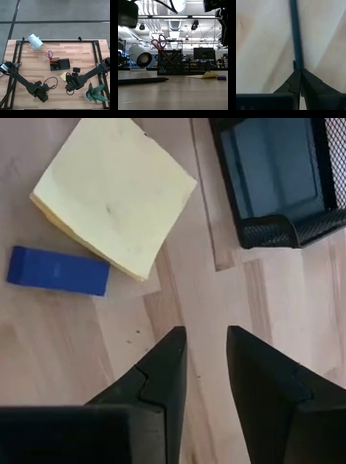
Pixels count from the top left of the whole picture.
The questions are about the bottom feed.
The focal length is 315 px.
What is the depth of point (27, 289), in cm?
16.6
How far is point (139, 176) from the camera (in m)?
0.19
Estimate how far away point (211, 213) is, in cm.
21.5
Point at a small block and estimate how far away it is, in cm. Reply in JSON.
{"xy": [58, 271], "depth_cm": 16.5}
